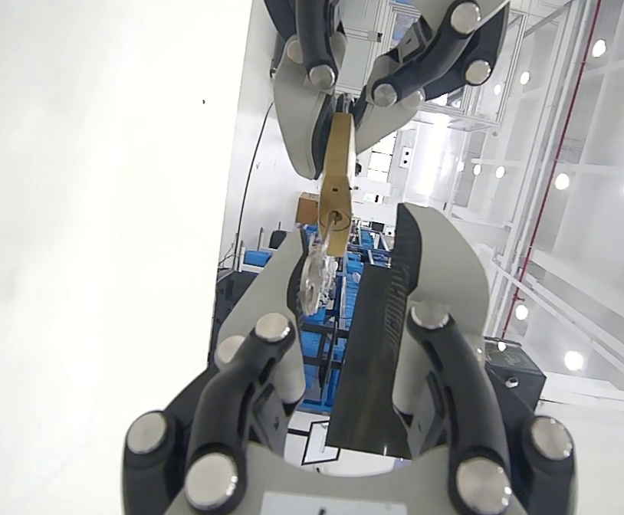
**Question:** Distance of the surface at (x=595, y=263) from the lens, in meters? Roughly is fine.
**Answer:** I'd estimate 5.43 m.

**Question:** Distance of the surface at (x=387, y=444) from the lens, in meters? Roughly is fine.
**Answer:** I'd estimate 2.53 m.

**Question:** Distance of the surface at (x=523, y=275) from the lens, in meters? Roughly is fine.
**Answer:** I'd estimate 6.88 m.

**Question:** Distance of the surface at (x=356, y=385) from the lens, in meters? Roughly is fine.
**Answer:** I'd estimate 2.48 m.

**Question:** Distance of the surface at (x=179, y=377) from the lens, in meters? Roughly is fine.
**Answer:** I'd estimate 0.43 m.

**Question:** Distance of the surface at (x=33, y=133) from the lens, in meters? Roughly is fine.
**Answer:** I'd estimate 0.17 m.

